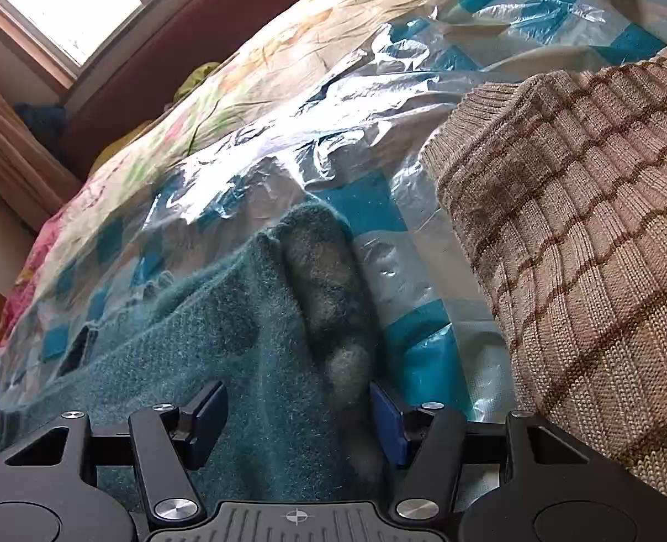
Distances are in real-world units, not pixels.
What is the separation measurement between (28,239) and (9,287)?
0.393m

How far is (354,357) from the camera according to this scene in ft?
0.535

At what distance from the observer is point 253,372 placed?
16.8cm

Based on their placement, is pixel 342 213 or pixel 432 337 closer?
pixel 432 337

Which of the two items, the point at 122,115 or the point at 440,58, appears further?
the point at 122,115

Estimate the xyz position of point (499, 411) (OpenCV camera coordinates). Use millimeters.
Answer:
(58, 47, 128)

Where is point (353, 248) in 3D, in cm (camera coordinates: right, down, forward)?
(1.0, -1.2, 21.1)

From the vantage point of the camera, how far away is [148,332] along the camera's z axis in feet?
0.738

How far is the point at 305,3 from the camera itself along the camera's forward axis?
86.6 centimetres

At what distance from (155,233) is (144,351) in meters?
0.212

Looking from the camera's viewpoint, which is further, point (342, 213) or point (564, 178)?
point (342, 213)

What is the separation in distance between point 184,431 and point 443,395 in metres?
0.095

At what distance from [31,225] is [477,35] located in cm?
257.4

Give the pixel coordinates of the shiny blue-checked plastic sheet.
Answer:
[353,73]

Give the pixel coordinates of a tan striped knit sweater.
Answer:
[602, 239]

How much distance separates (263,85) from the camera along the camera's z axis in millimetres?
551

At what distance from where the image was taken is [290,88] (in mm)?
475

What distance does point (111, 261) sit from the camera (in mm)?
463

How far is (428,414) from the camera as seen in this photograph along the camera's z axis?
91 mm
